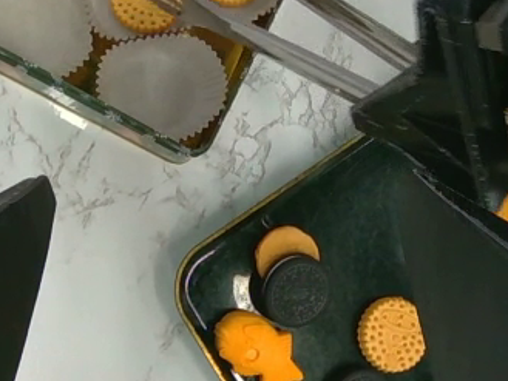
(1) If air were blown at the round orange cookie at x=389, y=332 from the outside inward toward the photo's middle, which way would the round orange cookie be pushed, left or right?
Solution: Left
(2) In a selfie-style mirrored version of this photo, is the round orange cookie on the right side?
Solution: No
